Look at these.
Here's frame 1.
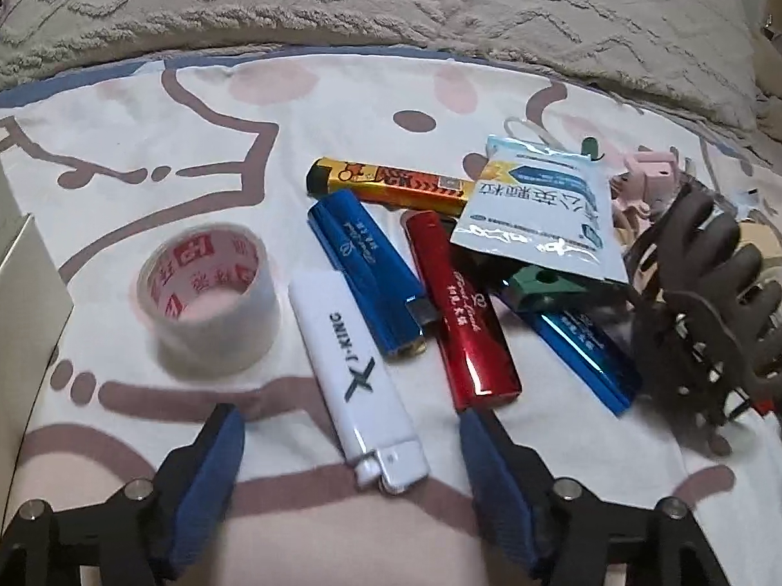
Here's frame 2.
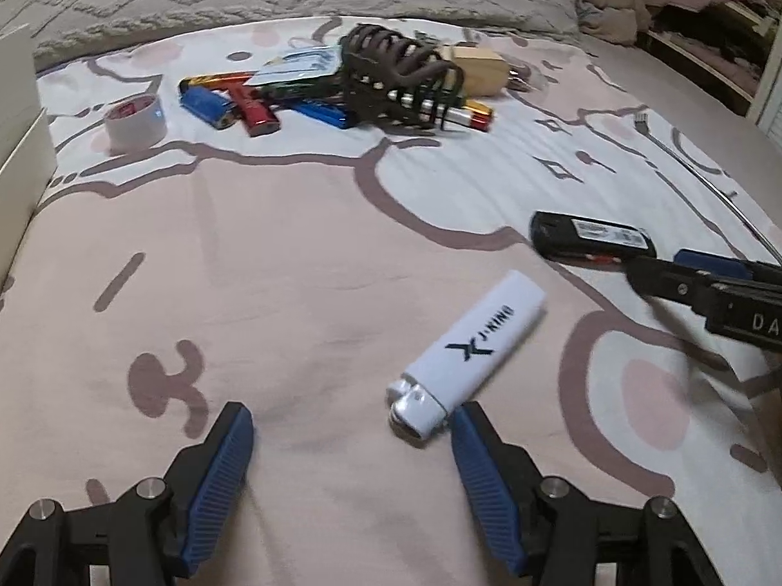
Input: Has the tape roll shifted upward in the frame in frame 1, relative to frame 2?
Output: no
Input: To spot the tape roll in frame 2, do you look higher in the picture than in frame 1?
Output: yes
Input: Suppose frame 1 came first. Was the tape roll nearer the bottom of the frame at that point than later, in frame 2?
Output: yes
